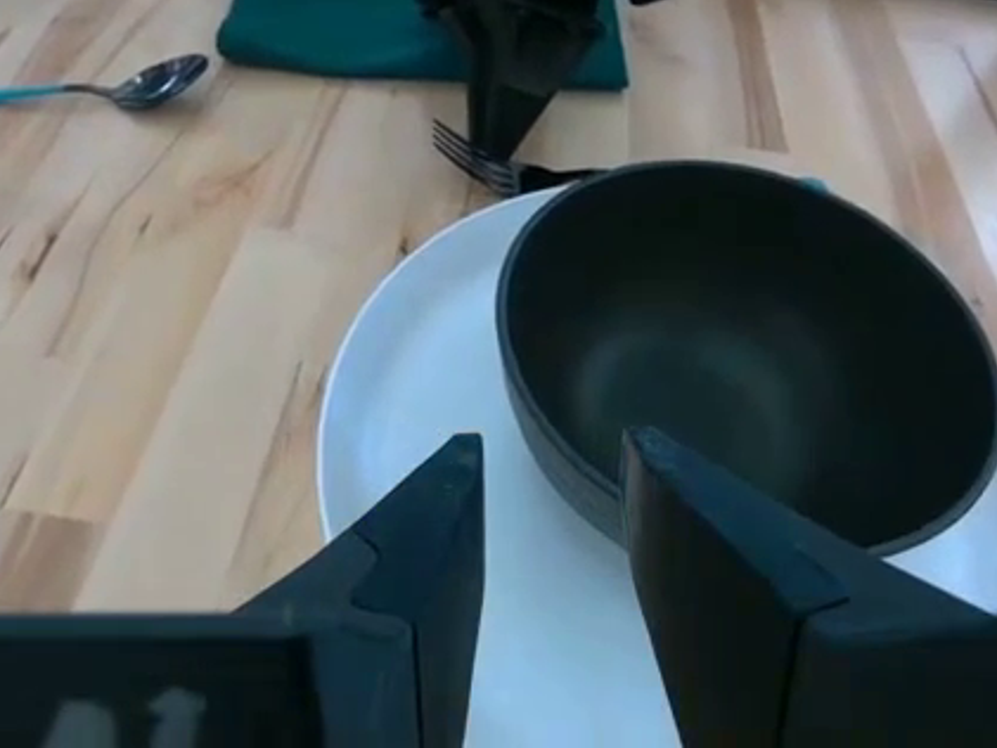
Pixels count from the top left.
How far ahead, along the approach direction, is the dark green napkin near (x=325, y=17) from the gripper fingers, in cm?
Something like 38.2 centimetres.

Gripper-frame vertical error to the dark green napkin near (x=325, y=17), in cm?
It's 7.4 centimetres up in the gripper's frame.

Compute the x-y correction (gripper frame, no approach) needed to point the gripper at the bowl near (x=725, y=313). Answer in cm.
Go 8.3 centimetres right and 3.9 centimetres down.

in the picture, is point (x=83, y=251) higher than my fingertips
Yep.

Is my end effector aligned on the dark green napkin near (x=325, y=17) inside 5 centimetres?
Nope

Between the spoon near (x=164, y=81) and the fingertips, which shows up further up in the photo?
In the photo, the spoon near (x=164, y=81) appears further up.

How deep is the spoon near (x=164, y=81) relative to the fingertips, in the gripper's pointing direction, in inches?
Something like 12.5 inches.

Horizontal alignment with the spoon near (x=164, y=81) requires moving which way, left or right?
Left, I think.

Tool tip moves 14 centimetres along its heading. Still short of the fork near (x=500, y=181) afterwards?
Yep

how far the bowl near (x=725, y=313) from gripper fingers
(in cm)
Distance is 20.3 centimetres.

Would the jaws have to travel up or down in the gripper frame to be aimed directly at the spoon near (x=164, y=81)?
Move the gripper up.

